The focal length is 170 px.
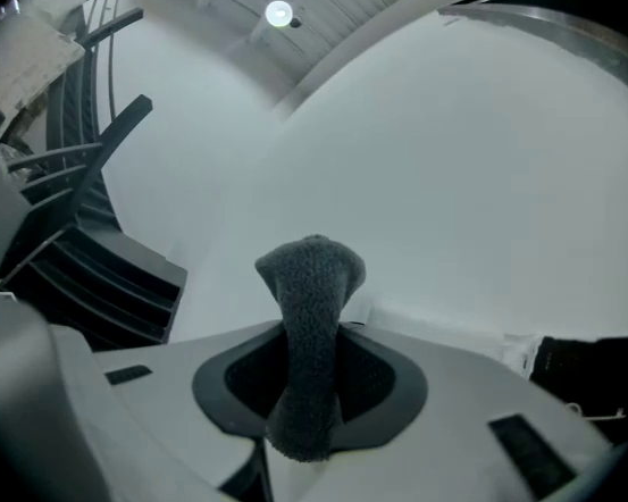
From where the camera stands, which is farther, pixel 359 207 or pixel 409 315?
pixel 359 207

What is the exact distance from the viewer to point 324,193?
0.827ft

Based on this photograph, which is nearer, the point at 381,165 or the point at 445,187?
the point at 445,187

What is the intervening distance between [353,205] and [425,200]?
8.2 cm

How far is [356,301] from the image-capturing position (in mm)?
135

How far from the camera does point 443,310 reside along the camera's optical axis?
8.6 cm

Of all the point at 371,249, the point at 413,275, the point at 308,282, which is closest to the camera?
the point at 308,282

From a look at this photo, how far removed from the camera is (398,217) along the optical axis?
0.458 feet

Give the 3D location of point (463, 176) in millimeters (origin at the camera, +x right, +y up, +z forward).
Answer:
(122, 57, 104)

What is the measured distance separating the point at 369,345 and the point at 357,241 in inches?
4.14

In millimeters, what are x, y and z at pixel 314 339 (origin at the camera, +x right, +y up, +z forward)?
(0, -46, 84)

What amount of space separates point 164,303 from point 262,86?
3749mm

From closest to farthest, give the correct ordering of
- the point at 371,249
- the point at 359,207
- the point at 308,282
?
the point at 308,282 → the point at 371,249 → the point at 359,207

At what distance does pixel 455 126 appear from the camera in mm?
121

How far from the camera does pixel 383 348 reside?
7.1 cm

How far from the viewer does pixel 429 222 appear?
0.380 feet

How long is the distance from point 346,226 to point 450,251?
0.347 feet

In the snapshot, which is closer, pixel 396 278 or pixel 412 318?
pixel 412 318

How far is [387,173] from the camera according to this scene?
171mm

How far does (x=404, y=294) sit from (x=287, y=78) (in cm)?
447.2

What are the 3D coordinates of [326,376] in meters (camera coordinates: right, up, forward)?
(0.007, -0.071, 0.087)

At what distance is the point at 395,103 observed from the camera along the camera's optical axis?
0.719 feet

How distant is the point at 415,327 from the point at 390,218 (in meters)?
0.09
